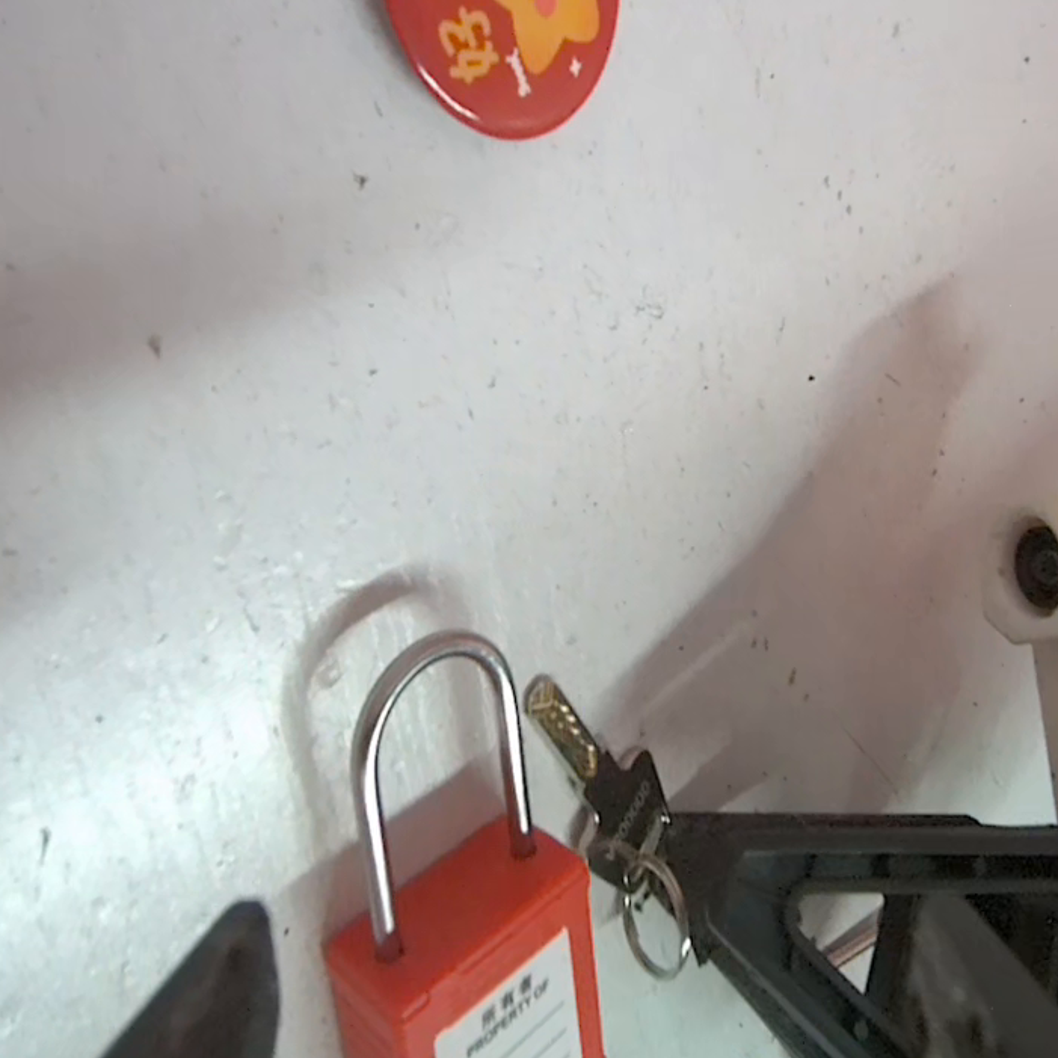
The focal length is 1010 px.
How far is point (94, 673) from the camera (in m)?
0.126
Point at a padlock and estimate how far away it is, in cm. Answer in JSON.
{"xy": [470, 1024], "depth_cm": 15.1}
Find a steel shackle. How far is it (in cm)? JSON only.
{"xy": [439, 646], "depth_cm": 15.1}
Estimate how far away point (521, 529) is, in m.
0.175
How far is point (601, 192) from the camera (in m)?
0.178
